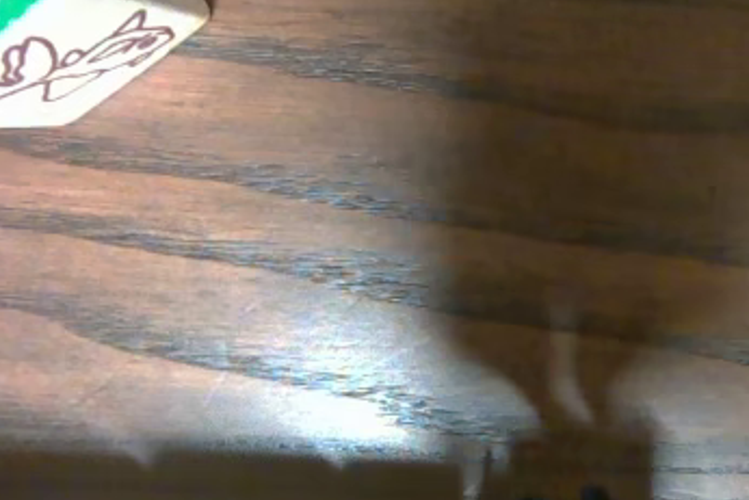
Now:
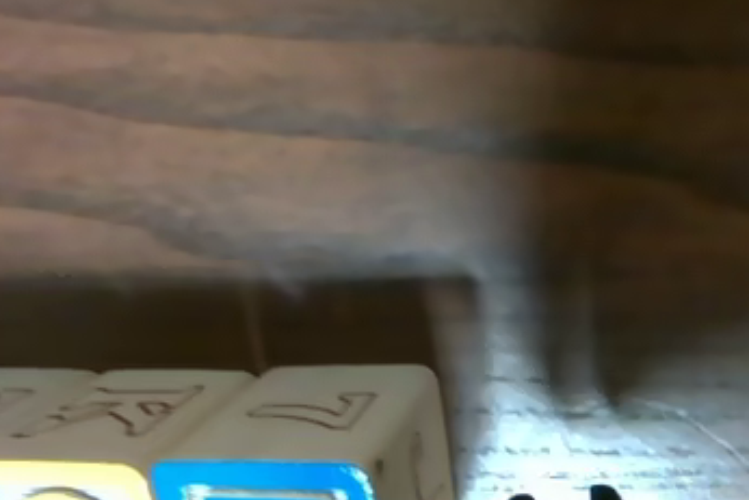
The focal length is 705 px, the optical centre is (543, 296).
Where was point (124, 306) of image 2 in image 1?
[329, 475]
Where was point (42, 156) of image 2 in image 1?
[270, 326]
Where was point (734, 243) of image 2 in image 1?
out of view
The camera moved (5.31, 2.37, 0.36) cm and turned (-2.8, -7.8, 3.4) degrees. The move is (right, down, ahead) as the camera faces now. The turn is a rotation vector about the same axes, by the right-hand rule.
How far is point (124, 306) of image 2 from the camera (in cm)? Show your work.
In image 1: (329, 475)
Lens distortion: small
Corrected for the turn = (329, 475) rotated by (2.8, 7.8, -3.4) degrees = (441, 443)
Shift in x = 441 - 124 = 317 px
Pixels from centre = 441 - 543 = -102 px
Depth = (focal length * move right - pixels from centre * move ahead) / shift = (705 * 5.31 - (-102) * 0.36) / 317 = (3743.55 - (-36.72)) / 317 = 3780.27 / 317 = 11.9 cm
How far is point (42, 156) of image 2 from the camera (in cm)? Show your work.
In image 1: (270, 326)
Lens distortion: small
Corrected for the turn = (270, 326) rotated by (2.8, 7.8, -3.4) degrees = (377, 304)
Shift in x = 377 - 42 = 335 px
Pixels from centre = 377 - 543 = -166 px
Depth = (focal length * move right - pixels from centre * move ahead) / shift = (705 * 5.31 - (-166) * 0.36) / 335 = (3743.55 - (-59.76)) / 335 = 3803.31 / 335 = 11.4 cm
